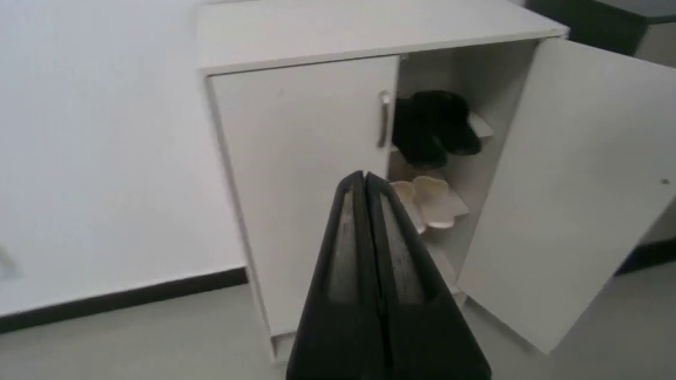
[request] is the cabinet at (358, 28) nearer to camera compared to the black slippers at (435, 124)
Answer in JSON.
[reply] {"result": true}
[request] Can you tell how far the white slippers at (430, 202) is from the camera? Use inches. Answer in JSON.
[reply] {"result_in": 35.4}
[request] How far from the white slippers at (430, 202) is the black slippers at (435, 124)? Use inches. Answer in JSON.
[reply] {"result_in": 8.8}
[request] please estimate depth for the spot at (61, 330)
Use inches. Answer in JSON.
[reply] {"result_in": 40.8}
[request] The spot at (675, 163) is how far from the cabinet at (358, 28)? Use inches. Answer in JSON.
[reply] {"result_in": 18.4}
